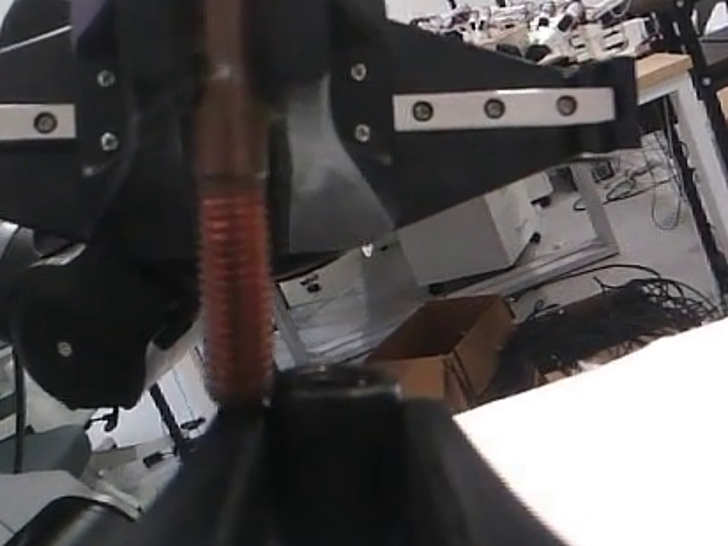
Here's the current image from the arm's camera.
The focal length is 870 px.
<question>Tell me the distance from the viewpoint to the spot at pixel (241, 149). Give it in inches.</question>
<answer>It's 4.1 inches away.</answer>
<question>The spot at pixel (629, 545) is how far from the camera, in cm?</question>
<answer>The camera is 49.8 centimetres from the spot at pixel (629, 545).</answer>
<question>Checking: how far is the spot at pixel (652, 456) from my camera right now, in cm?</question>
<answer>It's 56.2 centimetres away.</answer>
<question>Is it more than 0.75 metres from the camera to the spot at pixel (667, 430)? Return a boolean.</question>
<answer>False</answer>
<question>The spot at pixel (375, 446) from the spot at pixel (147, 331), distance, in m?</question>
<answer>Close to 0.194 metres.</answer>
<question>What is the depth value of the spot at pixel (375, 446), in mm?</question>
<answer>107 millimetres.</answer>
